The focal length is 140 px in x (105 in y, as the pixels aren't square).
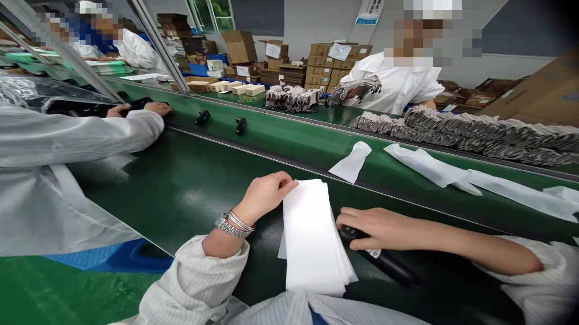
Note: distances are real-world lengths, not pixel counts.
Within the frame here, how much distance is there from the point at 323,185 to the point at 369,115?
50.5 cm

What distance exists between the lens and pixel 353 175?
408 millimetres

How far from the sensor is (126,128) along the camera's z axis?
0.405 meters

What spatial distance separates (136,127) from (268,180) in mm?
493

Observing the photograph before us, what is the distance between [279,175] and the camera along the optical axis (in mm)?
291

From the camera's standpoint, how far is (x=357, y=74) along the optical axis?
802 millimetres

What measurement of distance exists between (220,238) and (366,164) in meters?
0.495

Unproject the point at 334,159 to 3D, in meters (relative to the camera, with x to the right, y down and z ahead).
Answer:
(0.163, -0.017, 0.480)

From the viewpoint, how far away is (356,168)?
16.46 inches

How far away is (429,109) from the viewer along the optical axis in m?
0.509

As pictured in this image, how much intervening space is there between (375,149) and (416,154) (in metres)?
0.120

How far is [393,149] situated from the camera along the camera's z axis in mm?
499

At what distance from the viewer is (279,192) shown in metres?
0.266

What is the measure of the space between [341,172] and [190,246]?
383 millimetres

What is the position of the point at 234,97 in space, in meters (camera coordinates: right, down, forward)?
(-0.368, -0.624, 1.014)

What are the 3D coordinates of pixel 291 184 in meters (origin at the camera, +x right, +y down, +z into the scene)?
(0.011, 0.056, 0.293)

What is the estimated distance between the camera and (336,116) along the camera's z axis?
916 millimetres
